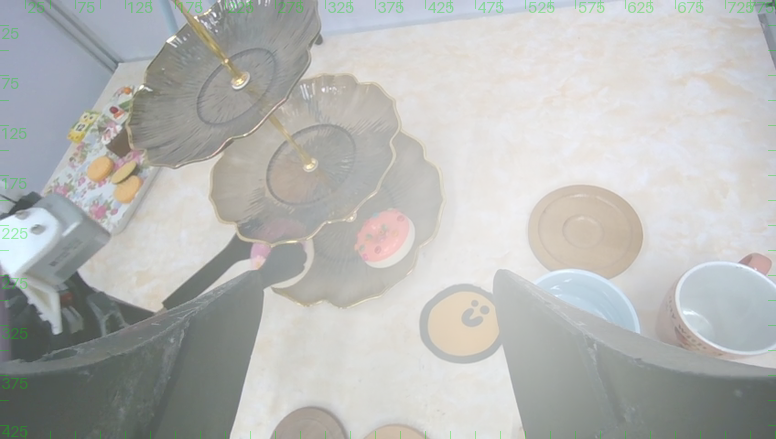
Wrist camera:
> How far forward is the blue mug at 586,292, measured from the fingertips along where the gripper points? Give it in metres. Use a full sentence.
Along the tool axis, the blue mug at 586,292 sits beyond the tool tip by 0.095 metres.
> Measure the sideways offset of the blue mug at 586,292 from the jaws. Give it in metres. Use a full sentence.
Centering the tool tip on the blue mug at 586,292 calls for a sideways translation of 0.178 metres to the right.
